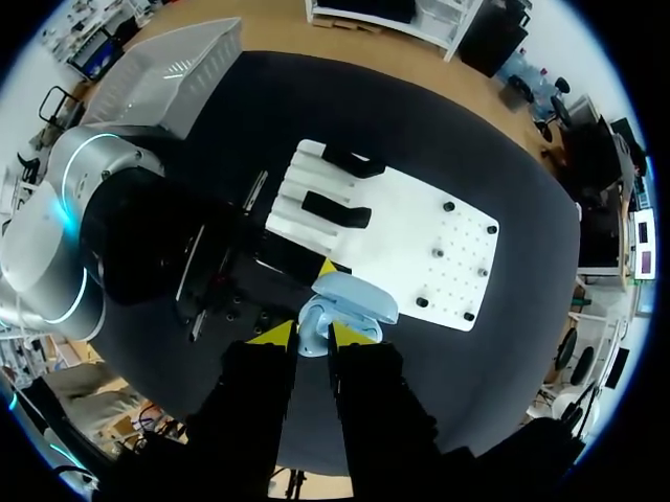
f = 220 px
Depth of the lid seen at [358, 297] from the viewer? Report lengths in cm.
11.1 centimetres.
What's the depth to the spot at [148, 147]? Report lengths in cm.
26.0 centimetres.
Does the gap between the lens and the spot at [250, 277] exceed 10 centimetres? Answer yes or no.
Yes.
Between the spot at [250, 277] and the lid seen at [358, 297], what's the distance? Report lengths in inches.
6.6 inches.
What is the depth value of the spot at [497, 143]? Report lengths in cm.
25.5 centimetres.
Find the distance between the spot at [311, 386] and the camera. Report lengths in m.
0.239 metres.
